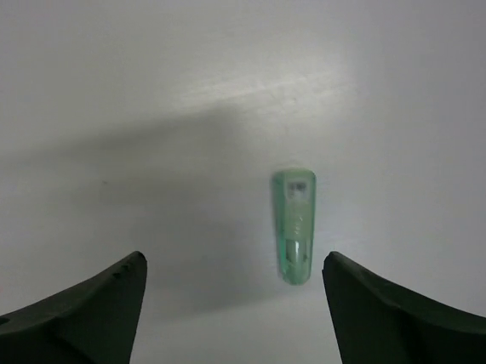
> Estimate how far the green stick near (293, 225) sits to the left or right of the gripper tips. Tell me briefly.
From here, 41 millimetres right.
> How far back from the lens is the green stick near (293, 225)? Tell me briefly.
About 240 millimetres from the camera.
